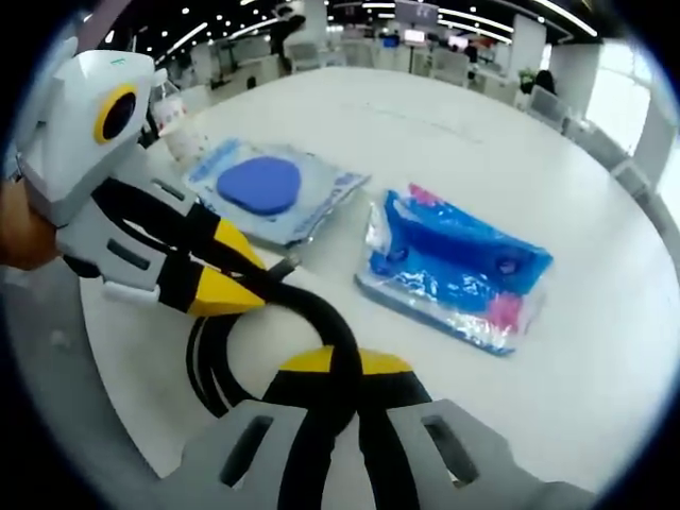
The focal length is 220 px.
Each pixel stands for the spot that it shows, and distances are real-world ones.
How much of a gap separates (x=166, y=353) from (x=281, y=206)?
16.0cm

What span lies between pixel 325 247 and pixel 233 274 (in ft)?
0.24

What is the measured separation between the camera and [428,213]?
15.7cm

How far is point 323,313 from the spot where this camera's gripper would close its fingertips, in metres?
0.03

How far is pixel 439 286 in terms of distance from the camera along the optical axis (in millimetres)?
141

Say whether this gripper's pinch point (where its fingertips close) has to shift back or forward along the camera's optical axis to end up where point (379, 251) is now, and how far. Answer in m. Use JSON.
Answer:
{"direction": "forward", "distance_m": 0.020}

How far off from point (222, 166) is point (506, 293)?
0.32 m

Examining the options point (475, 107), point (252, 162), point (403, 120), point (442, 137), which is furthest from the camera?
point (475, 107)

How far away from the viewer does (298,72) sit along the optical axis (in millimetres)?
2251

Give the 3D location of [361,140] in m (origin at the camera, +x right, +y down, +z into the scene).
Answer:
(0.024, -0.151, 0.283)

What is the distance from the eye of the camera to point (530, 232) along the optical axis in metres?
0.18

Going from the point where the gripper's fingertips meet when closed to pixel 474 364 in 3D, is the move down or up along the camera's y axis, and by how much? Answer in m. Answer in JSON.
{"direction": "down", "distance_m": 0.019}

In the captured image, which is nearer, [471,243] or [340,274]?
[471,243]

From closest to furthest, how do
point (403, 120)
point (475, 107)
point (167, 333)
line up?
point (167, 333)
point (403, 120)
point (475, 107)

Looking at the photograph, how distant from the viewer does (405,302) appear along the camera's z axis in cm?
13.9

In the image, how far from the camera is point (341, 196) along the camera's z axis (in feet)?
0.60

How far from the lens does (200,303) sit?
0.310 ft

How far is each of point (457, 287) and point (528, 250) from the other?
5.8cm

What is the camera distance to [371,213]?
0.495ft

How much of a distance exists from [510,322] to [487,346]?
0.084 feet

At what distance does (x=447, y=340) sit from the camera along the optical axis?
127 millimetres

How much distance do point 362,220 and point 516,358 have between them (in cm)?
16.8

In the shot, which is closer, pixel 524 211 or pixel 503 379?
pixel 503 379

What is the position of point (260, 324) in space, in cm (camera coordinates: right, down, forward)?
(-5.6, 4.9, 13.8)

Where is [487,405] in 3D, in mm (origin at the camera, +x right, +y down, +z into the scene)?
(91, 99, 96)

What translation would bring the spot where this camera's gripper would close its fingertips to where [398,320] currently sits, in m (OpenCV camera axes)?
(0.024, -0.010, 0.011)

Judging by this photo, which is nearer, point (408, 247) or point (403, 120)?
point (408, 247)
